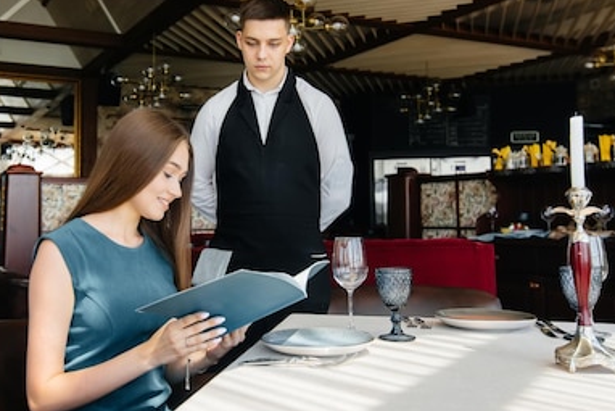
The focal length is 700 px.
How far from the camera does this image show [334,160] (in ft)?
8.05

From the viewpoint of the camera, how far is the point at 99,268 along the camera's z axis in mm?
1396

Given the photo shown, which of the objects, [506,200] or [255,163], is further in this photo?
[506,200]

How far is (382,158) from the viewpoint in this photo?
12.6m

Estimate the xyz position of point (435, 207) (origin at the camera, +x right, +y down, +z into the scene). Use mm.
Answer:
(1217, 10, 6928)

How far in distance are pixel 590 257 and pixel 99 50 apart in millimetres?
9375

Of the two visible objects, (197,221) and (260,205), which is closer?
(260,205)

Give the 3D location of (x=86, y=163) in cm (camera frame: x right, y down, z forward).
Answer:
(-334, -63, 1029)

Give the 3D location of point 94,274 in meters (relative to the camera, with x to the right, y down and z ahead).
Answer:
(-0.43, 0.14, 1.38)

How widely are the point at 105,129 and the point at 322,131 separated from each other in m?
9.35

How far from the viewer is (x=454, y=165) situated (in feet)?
41.5

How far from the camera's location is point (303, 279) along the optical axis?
4.06ft

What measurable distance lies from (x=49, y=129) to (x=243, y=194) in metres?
9.39

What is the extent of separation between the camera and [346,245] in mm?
1588

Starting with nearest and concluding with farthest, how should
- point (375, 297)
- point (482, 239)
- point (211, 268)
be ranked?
point (211, 268) → point (375, 297) → point (482, 239)

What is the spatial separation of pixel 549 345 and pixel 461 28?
8207 mm

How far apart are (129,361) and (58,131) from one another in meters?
10.2

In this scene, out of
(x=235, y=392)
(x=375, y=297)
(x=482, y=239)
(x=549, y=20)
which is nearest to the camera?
(x=235, y=392)

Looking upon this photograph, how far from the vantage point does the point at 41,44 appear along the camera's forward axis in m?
9.83

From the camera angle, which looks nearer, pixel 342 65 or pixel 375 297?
pixel 375 297

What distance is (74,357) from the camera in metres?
1.36

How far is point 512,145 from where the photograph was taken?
1229 centimetres

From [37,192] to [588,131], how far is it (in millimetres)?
4736
